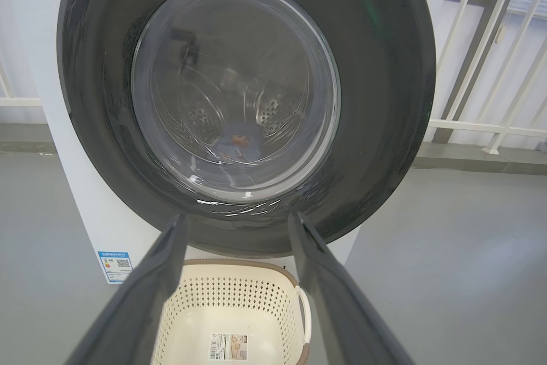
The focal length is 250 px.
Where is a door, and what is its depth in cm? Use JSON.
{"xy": [237, 217], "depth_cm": 41.0}
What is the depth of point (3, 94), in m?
0.917
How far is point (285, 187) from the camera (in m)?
0.390
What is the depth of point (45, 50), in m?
0.301
